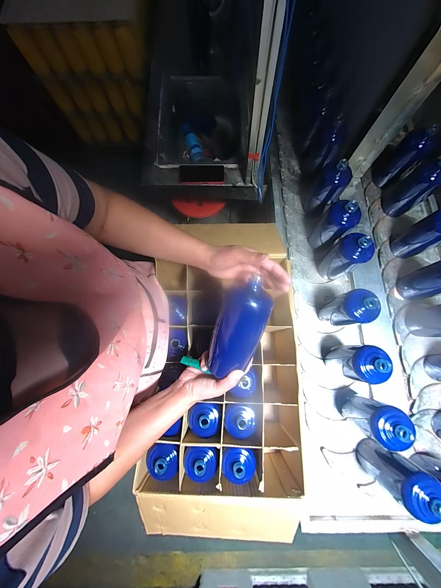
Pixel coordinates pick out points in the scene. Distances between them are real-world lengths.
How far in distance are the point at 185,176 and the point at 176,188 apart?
0.183 ft

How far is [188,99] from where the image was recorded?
3.027 feet

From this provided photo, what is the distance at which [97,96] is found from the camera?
1.204 meters

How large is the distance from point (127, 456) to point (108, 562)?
1.335m

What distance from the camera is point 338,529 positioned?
1.631ft

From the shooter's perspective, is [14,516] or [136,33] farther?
[136,33]

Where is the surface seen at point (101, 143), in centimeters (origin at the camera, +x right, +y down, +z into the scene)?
(-83.4, -105.1, 149.0)

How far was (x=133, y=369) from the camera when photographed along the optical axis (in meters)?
0.288

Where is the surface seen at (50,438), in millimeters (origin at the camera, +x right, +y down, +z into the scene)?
(-139, 118, 175)

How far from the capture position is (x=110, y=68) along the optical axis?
105.3 centimetres

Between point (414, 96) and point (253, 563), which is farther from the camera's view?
point (253, 563)

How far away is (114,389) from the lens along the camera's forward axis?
247mm

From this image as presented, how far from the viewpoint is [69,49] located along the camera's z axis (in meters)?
0.969

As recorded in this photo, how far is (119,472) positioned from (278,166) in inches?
36.43

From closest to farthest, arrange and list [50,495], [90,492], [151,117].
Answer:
[50,495], [90,492], [151,117]

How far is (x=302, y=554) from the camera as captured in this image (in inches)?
41.02

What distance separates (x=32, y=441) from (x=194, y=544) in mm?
1455

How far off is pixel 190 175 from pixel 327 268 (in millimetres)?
576

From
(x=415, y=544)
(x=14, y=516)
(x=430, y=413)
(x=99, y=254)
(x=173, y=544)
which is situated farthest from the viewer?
(x=173, y=544)

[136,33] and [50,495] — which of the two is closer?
[50,495]

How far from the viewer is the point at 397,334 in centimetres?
61.6

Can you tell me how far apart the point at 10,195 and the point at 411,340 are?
0.868 meters

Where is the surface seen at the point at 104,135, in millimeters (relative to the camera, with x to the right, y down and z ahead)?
(-783, -1072, 1441)
